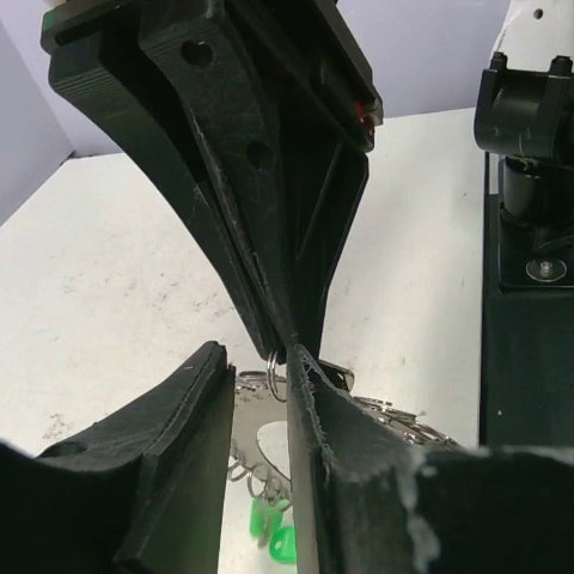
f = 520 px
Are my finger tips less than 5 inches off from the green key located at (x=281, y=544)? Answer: No.
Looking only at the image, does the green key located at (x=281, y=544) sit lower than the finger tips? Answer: Yes.
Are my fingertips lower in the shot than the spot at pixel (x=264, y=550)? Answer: No.
